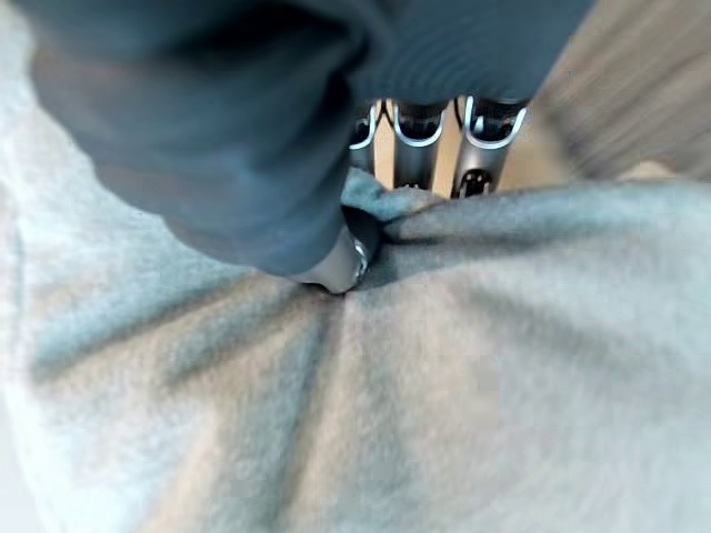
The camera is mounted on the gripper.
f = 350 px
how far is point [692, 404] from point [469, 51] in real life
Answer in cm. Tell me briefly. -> distance from point [469, 51] to point [692, 404] is roughly 8.7 cm
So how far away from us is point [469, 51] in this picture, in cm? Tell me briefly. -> From where the picture was taken, point [469, 51] is about 6.2 cm away.
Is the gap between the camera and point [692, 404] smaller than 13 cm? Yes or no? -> Yes.
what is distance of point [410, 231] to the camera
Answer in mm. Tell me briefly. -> Point [410, 231] lies at roughly 99 mm from the camera.
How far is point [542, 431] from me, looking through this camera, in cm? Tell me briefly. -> Along the camera's viewing axis, point [542, 431] is 7.8 cm out.
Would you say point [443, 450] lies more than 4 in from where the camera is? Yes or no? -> No.
